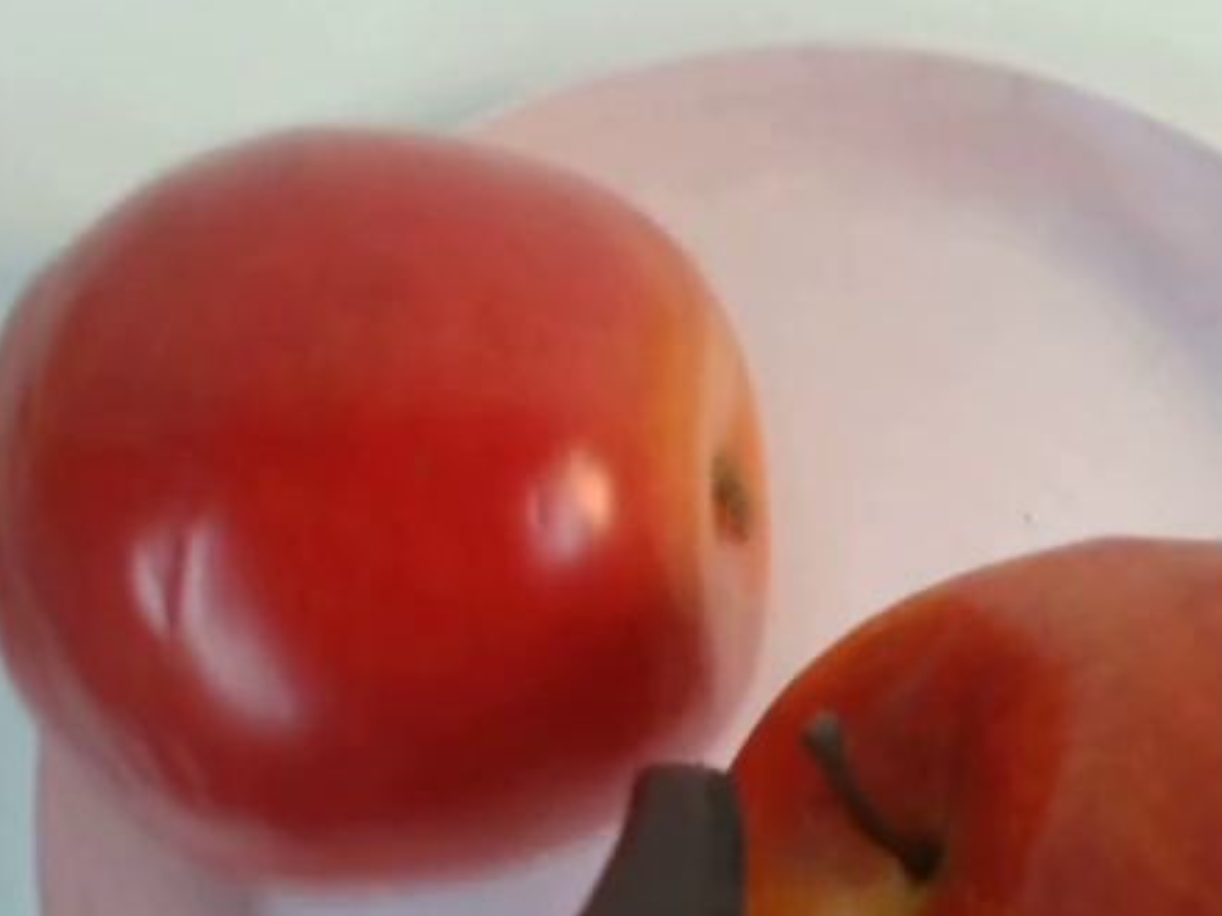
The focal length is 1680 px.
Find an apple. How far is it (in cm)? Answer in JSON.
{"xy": [368, 502], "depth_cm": 14.2}
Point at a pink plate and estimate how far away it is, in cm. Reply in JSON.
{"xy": [1036, 327], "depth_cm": 22.3}
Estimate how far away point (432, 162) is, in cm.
16.5
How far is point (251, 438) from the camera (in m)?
0.14
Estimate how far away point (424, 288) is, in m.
0.15
